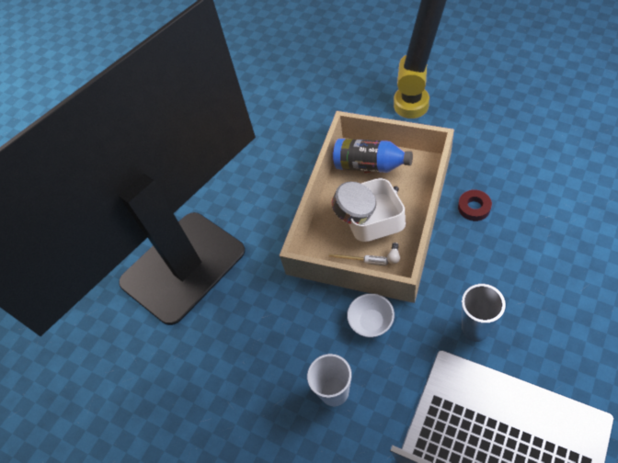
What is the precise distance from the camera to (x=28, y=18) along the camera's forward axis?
1712mm

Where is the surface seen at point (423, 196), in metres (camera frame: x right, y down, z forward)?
(0.242, -0.075, 1.194)

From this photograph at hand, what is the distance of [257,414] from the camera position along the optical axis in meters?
0.996

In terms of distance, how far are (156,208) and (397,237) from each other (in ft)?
1.537

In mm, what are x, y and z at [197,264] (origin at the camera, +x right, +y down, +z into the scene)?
(-222, 65, 1159)

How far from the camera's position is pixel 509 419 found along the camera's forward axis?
3.020ft

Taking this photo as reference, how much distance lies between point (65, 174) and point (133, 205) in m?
0.124

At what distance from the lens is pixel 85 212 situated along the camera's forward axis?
0.904 meters

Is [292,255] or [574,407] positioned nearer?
[574,407]

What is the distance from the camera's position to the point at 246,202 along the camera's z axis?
49.17 inches

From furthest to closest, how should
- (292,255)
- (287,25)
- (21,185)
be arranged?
(287,25) > (292,255) > (21,185)

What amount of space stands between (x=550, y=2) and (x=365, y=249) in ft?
2.970

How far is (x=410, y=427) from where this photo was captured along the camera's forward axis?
3.072ft

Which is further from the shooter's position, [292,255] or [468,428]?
[292,255]

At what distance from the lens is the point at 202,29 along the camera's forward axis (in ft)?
2.949

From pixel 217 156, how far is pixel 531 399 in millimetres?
703

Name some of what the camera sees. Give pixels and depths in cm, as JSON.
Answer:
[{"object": "can", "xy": [353, 202], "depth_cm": 109.8}, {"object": "bottle", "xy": [369, 155], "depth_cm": 117.5}, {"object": "monitor", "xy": [108, 185], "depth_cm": 91.0}]

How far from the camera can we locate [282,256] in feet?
3.530
